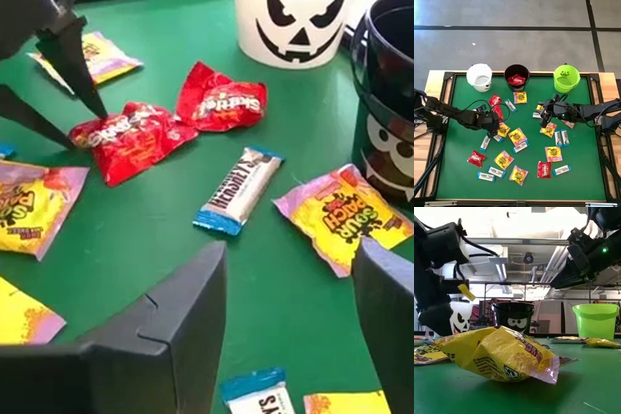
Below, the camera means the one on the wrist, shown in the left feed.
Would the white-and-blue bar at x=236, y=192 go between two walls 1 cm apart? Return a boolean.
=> false
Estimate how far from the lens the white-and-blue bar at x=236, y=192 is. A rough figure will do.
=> 30 cm
